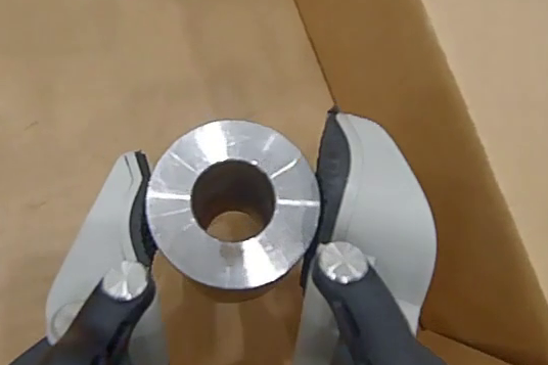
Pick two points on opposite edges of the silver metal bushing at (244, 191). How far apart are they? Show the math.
Actual size ≈ 3.8 cm
Opposite edges: (182, 273), (286, 138)
Apparent size = √((286 - 182)² + (273 - 138)²) = 170 px
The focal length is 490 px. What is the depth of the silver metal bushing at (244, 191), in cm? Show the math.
Distance = focal length × actual size / apparent size = 490 × 3.8 / 170 = 11.0 cm
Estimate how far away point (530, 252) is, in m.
0.116
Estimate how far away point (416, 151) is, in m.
0.146
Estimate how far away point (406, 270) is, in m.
0.095
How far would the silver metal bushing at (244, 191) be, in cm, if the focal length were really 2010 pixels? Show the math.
Distance = focal length × actual size / apparent size = 2010 × 3.8 / 170 = 44.9 cm
